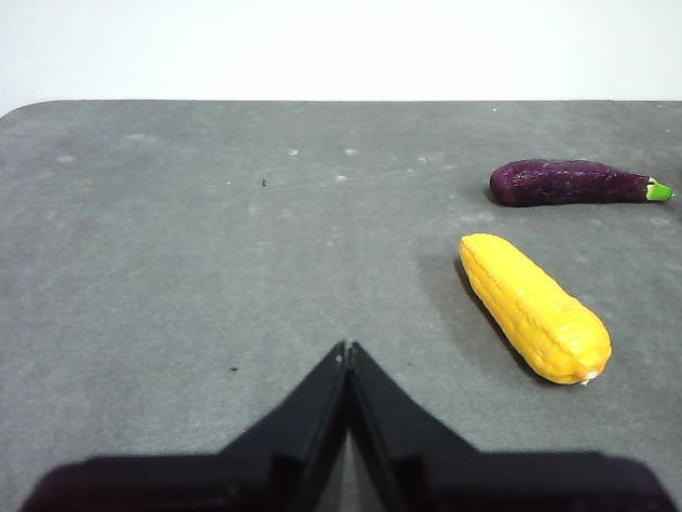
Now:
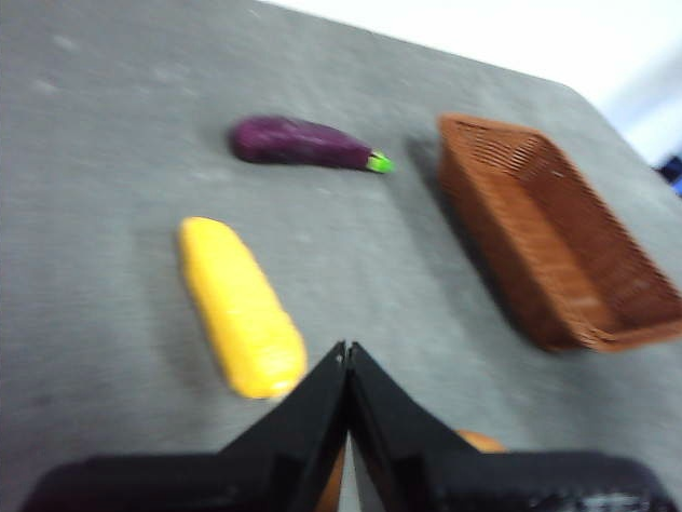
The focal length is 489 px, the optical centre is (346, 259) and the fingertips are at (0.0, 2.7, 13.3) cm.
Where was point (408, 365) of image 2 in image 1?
out of view
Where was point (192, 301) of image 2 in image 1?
[480, 305]
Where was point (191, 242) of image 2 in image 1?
[471, 251]
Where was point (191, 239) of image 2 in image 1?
[470, 249]
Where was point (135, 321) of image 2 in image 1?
[427, 321]
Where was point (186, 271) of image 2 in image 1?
[469, 278]
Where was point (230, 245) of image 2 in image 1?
[508, 250]
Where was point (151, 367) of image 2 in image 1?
[450, 355]
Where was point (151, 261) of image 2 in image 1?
[435, 278]
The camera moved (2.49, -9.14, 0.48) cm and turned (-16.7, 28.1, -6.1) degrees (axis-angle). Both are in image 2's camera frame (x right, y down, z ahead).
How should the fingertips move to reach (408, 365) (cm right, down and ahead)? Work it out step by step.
Same point in image 1: out of view, so can't triangulate
Depth ≈ 36.1 cm
Right of the camera = (x − centre x) × depth ÷ focal length = (408 − 346) × 36.1 ÷ 489 = 4.6 cm
Down from the camera = (y − centre y) × depth ÷ focal length = (365 − 259) × 36.1 ÷ 489 = 7.8 cm
From the fingertips = (right, down, depth) − fingertips = (4.6, 7.8, 36.1) − (0.0, 2.7, 13.3) = (4.6, 5.1, 22.8) cm
Is that point where the fingertips would close? no
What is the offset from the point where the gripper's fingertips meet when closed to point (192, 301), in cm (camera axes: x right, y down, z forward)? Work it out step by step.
Same point in image 1: (480, 305)
Lens distortion: small
With the camera's turn undone = (480, 305) rotated by (16.7, -28.1, 6.1) degrees = (236, 160)
Parallax in y = 160 − 301 = -141 px
Pixels from centre = 160 − 259 = -99 px
Depth = (focal length × move down − pixels from centre × move ahead) ÷ parallax = (489 × (-9.14) − (-99) × 0.48) ÷ (-141) = (-4469.46 − (-47.52)) ÷ (-141) = -4421.94 ÷ (-141) = 31.4 cm
Right of the camera = (x − centre x) × depth ÷ focal length = (192 − 346) × 31.4 ÷ 489 = -9.9 cm
Down from the camera = (y − centre y) × depth ÷ focal length = (301 − 259) × 31.4 ÷ 489 = 2.7 cm
From the fingertips = (right, down, depth) − fingertips = (-9.9, 2.7, 31.4) − (0.0, 2.7, 13.3) = (-9.9, 0.0, 18.1) cm
Is that point where the fingertips would close? no
